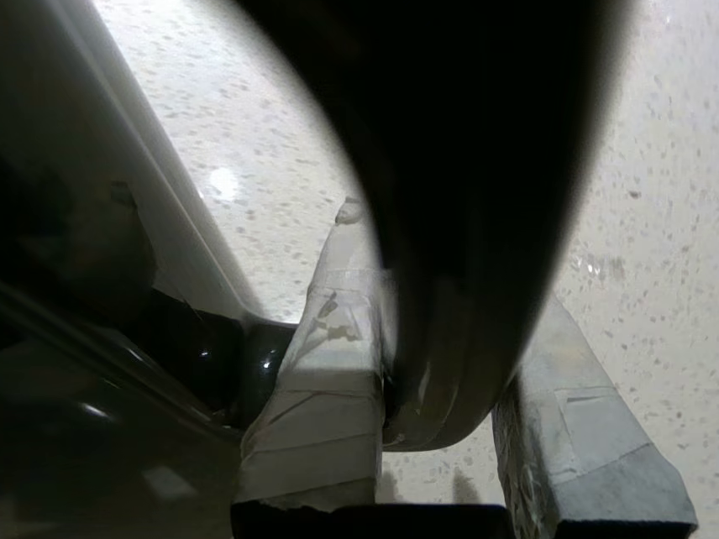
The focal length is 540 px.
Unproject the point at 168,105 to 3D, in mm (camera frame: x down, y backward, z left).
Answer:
(-81, -270, 94)

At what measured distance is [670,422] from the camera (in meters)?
0.205

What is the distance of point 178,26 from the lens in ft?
0.981

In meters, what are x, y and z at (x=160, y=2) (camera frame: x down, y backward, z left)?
(-0.151, -0.307, 0.112)

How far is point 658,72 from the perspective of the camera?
29.2cm

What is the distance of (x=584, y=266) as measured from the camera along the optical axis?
0.235 m

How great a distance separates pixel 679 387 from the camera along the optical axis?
21.1cm

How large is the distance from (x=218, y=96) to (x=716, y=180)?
0.255 m

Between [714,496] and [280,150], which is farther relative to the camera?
[280,150]

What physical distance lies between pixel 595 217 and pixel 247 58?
197 millimetres

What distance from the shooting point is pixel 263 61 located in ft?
0.945

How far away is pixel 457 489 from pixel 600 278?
0.366ft

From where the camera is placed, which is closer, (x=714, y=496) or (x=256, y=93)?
(x=714, y=496)

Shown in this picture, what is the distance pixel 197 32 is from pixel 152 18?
1.08 inches

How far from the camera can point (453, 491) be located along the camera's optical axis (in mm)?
192

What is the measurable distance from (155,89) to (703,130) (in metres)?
0.285

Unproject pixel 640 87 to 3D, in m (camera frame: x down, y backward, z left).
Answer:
(-0.100, -0.286, -0.154)

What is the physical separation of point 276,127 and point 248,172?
3.0 cm

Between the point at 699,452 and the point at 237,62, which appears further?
the point at 237,62

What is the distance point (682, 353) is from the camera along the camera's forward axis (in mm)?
218

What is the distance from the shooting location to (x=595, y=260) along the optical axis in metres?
0.236
